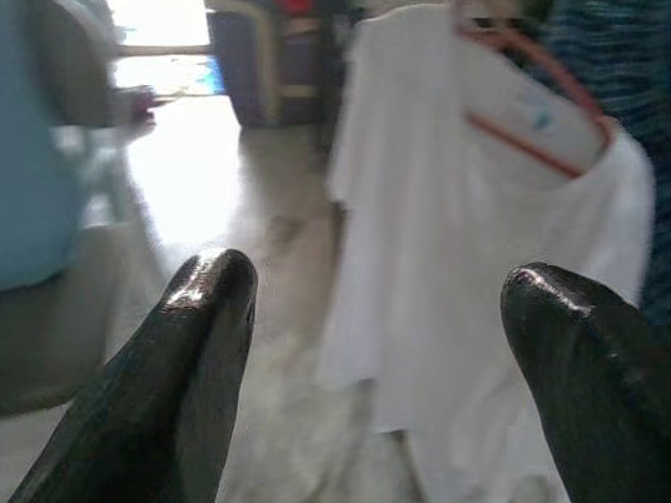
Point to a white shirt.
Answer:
(471, 258)

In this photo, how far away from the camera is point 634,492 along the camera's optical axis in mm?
63

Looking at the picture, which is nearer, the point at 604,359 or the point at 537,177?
the point at 604,359

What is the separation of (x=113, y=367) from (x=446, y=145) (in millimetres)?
484

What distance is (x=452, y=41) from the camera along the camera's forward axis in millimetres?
469

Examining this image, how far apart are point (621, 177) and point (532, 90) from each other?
0.327ft

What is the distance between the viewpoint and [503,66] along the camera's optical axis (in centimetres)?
41.3

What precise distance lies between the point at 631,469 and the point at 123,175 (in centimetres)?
71.5

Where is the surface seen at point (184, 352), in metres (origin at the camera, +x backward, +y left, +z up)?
(-0.068, 0.020, -0.013)

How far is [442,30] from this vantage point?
47.9 centimetres

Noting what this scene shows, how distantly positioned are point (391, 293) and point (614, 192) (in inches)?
16.90

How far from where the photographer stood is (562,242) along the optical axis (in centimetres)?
39.5

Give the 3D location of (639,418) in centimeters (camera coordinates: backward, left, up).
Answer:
(-6.1, -3.7, -2.0)

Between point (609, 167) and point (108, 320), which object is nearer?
point (609, 167)

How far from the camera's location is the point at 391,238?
0.691 meters

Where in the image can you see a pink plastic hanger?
(558, 71)

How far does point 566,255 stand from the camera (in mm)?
394

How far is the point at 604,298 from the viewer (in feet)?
0.262

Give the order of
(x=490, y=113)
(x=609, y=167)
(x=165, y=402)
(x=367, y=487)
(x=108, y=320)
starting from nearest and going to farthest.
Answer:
1. (x=165, y=402)
2. (x=609, y=167)
3. (x=490, y=113)
4. (x=108, y=320)
5. (x=367, y=487)
